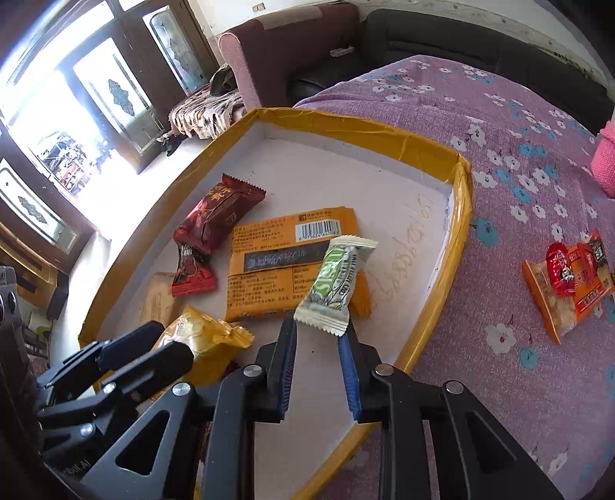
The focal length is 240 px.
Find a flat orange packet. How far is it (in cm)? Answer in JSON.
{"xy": [268, 265], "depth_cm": 15.2}
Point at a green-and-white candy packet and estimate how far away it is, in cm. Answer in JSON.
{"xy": [336, 284], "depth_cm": 12.4}
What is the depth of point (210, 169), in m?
0.212
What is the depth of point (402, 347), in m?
0.132
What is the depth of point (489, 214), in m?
0.161
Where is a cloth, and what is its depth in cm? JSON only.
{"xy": [499, 162], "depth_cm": 17.8}
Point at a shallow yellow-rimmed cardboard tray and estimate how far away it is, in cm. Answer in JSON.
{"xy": [459, 215], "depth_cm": 12.5}
